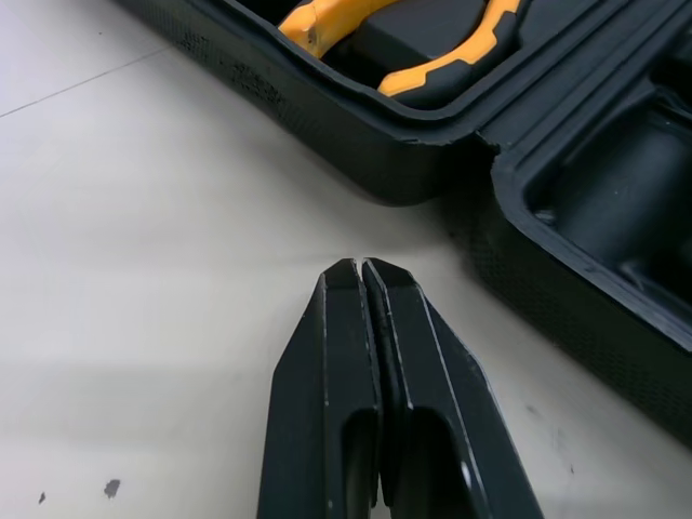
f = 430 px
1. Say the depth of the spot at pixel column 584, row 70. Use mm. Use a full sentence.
The spot at pixel column 584, row 70 appears at a camera distance of 118 mm.
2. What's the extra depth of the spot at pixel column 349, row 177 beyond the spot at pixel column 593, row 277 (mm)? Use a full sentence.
The spot at pixel column 349, row 177 is more remote from the camera than the spot at pixel column 593, row 277 by 43 mm.
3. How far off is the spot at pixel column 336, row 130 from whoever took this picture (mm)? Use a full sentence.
From the lens, the spot at pixel column 336, row 130 is about 112 mm away.
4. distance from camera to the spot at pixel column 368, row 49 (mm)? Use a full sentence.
The distance from the camera to the spot at pixel column 368, row 49 is 130 mm.
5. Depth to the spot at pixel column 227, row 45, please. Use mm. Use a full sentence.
The spot at pixel column 227, row 45 is at a depth of 127 mm.
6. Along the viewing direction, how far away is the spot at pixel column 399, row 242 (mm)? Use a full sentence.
The range from the camera to the spot at pixel column 399, row 242 is 115 mm.
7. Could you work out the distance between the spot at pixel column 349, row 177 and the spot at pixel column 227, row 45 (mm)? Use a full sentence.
The distance separating the spot at pixel column 349, row 177 and the spot at pixel column 227, row 45 is roughly 55 mm.
